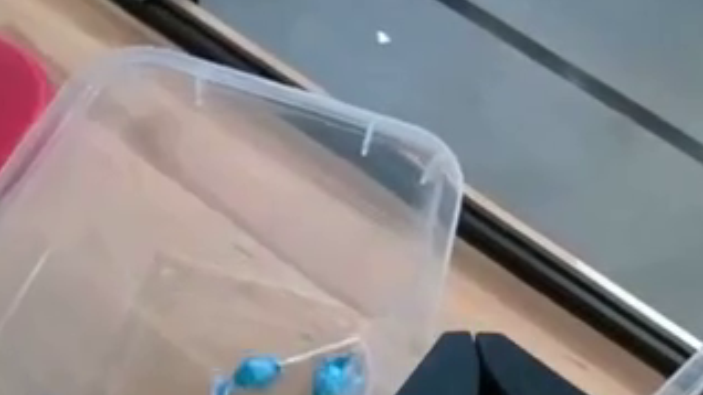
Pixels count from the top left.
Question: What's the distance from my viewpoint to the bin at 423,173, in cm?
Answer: 36 centimetres

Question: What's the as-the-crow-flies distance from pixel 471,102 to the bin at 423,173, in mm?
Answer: 1545 millimetres

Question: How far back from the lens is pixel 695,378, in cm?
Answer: 30 centimetres

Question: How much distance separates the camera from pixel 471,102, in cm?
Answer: 187 centimetres

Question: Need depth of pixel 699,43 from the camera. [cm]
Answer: 219 centimetres

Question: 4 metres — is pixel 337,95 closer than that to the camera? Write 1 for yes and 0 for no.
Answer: 1

